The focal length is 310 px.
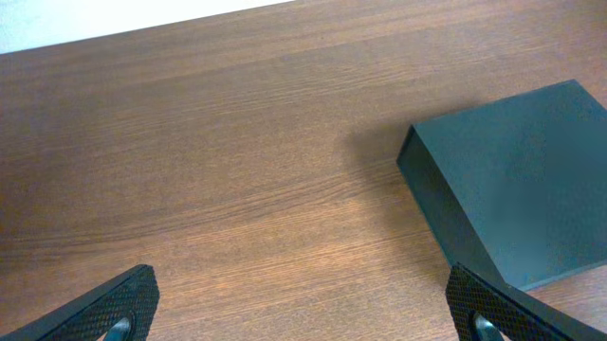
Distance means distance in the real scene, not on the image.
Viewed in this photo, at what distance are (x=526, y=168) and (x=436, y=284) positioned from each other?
5.84 inches

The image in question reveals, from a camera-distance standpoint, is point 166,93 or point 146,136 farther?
point 166,93

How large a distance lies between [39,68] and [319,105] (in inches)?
19.06

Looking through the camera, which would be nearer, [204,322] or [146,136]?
[204,322]

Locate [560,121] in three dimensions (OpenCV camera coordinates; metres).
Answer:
(0.269, -0.052, 0.321)

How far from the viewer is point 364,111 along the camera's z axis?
1.459ft

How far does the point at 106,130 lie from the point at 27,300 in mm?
232

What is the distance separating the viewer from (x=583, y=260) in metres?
0.26

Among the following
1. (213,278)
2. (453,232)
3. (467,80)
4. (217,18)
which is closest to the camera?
(453,232)

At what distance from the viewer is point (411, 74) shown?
1.562 ft

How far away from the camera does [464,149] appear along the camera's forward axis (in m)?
0.31

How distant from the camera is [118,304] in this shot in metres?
0.08

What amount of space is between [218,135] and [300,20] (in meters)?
0.27

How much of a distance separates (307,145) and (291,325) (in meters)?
0.22

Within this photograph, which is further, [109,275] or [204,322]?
[109,275]

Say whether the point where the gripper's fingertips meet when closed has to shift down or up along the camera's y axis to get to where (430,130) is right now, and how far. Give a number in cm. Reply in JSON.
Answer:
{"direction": "up", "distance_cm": 7.7}

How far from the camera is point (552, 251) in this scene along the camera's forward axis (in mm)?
259

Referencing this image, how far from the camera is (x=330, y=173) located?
0.40 meters

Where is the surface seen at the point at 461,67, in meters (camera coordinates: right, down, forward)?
(0.245, -0.162, 0.478)

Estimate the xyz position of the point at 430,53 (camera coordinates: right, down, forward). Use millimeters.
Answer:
(203, -191, 496)

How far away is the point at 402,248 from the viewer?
34.7 cm

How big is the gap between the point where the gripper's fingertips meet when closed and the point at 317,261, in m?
0.26

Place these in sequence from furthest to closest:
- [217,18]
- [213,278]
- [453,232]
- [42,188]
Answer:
[217,18] > [42,188] > [213,278] > [453,232]

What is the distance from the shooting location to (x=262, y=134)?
0.43 metres

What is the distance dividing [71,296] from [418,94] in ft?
1.68

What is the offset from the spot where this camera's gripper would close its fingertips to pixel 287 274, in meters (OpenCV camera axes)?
(-0.018, 0.080, 0.244)

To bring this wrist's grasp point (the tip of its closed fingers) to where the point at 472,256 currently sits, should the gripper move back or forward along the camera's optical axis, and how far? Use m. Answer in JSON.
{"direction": "forward", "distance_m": 0.190}
